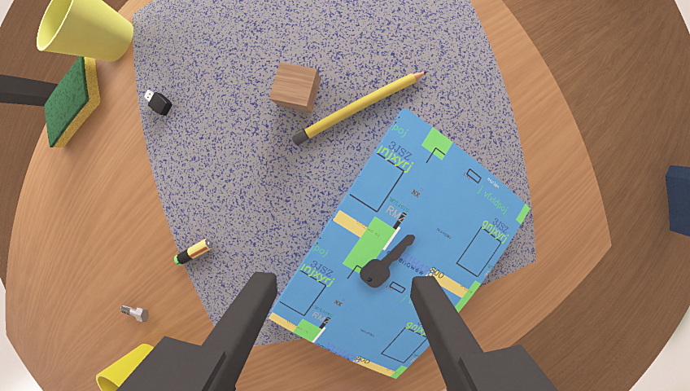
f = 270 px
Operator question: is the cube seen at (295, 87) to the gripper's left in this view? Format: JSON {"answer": true}
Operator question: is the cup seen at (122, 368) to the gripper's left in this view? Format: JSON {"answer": true}
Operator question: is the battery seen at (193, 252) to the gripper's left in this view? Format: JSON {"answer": true}
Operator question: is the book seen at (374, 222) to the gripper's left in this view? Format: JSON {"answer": false}
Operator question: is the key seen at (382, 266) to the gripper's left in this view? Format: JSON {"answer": false}
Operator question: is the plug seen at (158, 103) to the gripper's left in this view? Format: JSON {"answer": true}
